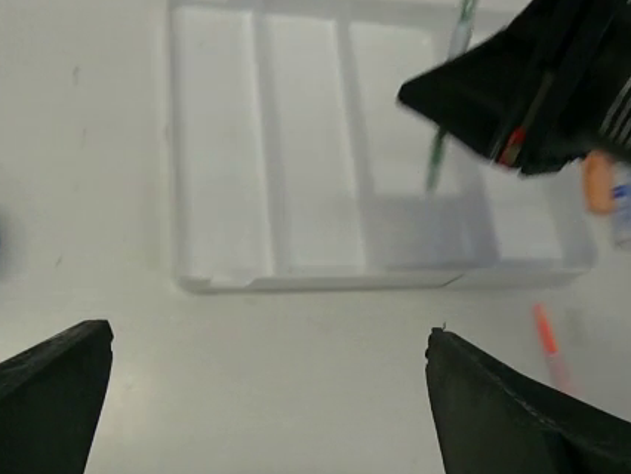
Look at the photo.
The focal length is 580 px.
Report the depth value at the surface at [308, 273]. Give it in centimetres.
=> About 46.6 centimetres.
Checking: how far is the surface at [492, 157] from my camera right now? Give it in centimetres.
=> It's roughly 29.5 centimetres from the lens.
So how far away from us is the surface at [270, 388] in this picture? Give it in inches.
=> Its depth is about 16.9 inches.
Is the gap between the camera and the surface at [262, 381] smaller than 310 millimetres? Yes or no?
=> No
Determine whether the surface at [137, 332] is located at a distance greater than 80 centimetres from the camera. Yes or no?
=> No
